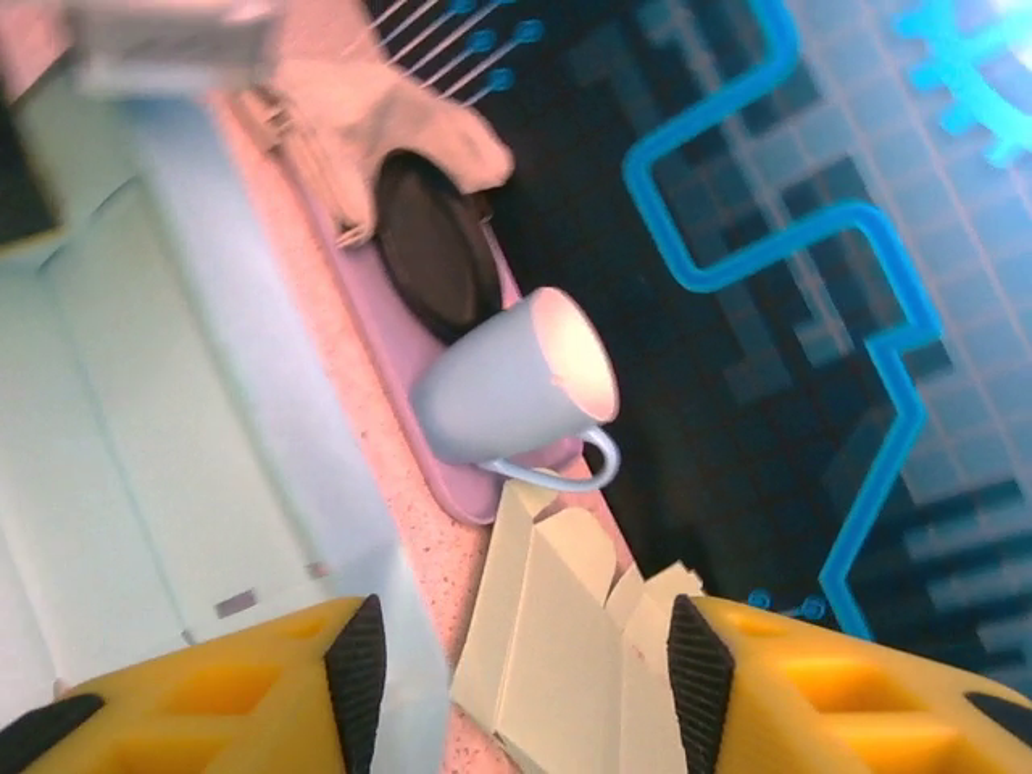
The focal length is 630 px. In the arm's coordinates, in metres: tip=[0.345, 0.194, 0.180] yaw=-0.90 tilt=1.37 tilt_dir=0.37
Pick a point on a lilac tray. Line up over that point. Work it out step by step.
Lilac tray: pixel (403, 350)
Going straight down, the gripper lands: left of the picture
Offset right in the picture: about 0.104 m
Offset up in the picture: about 0.253 m
Picture right, in the arm's axes = (cos(yaw), sin(yaw)) = (cos(-0.90), sin(-0.90)) = (0.622, -0.783)
Picture up, in the arm's axes = (-sin(yaw), cos(yaw)) = (0.783, 0.622)
Move = offset right * picture right + offset up * picture up = 0.104 * (0.622, -0.783) + 0.253 * (0.783, 0.622) = (0.263, 0.076) m
Target = tip + move = (0.345, 0.194) + (0.263, 0.076) = (0.608, 0.270) m
Distance to move = sqrt(0.263^2 + 0.076^2) = 0.274 m
Lined up before moving (within 0.02 m)? 0.274 >= 0.02, so no
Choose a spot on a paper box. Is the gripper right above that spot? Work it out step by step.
Paper box: pixel (560, 673)
Going straight down, the gripper lands: left of the picture
Offset right in the picture: about 0.268 m
Offset up in the picture: about 0.101 m
Picture right, in the arm's axes = (cos(yaw), sin(yaw)) = (cos(-0.90), sin(-0.90)) = (0.622, -0.783)
Picture up, in the arm's axes = (-sin(yaw), cos(yaw)) = (0.783, 0.622)
Move = offset right * picture right + offset up * picture up = 0.268 * (0.622, -0.783) + 0.101 * (0.783, 0.622) = (0.246, -0.147) m
Target = tip + move = (0.345, 0.194) + (0.246, -0.147) = (0.591, 0.047) m
Distance to move = sqrt(0.246^2 + (-0.147)^2) = 0.287 m
Lined up (within 0.02 m)? 0.287 >= 0.02, so no
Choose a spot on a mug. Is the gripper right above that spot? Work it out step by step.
Mug: pixel (524, 382)
Going straight down, the gripper lands: left of the picture
Offset right in the picture: about 0.119 m
Offset up in the picture: about 0.192 m
Picture right, in the arm's axes = (cos(yaw), sin(yaw)) = (cos(-0.90), sin(-0.90)) = (0.622, -0.783)
Picture up, in the arm's axes = (-sin(yaw), cos(yaw)) = (0.783, 0.622)
Move = offset right * picture right + offset up * picture up = 0.119 * (0.622, -0.783) + 0.192 * (0.783, 0.622) = (0.224, 0.026) m
Target = tip + move = (0.345, 0.194) + (0.224, 0.026) = (0.569, 0.220) m
Distance to move = sqrt(0.224^2 + 0.026^2) = 0.226 m
Lined up (within 0.02 m)? 0.226 >= 0.02, so no
